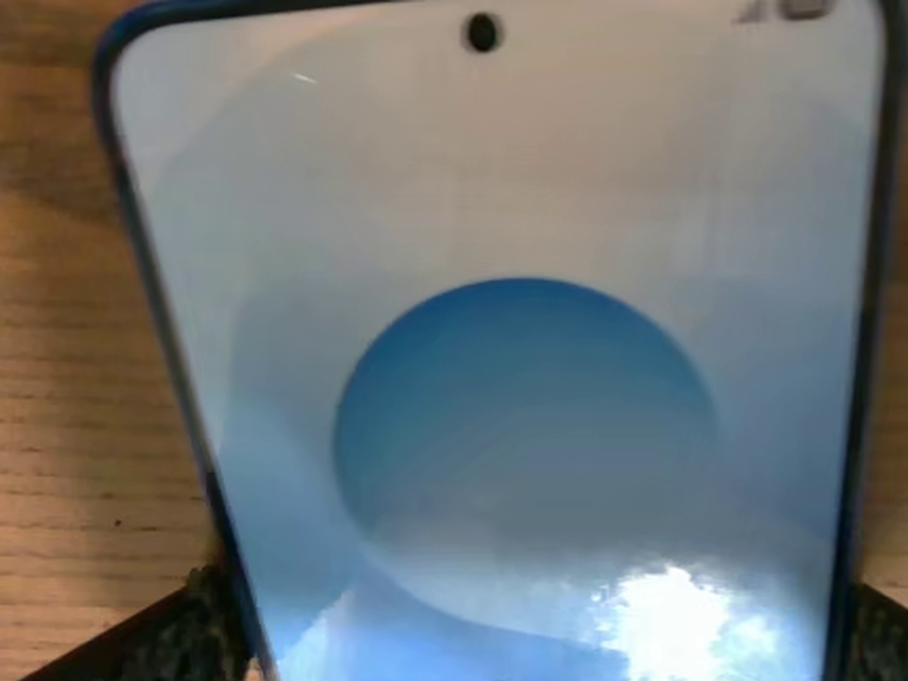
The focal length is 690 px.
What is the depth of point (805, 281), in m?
0.073
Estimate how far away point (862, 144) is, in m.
0.069
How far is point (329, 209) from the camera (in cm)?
7.1
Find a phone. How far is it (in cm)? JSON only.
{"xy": [506, 213], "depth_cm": 7.0}
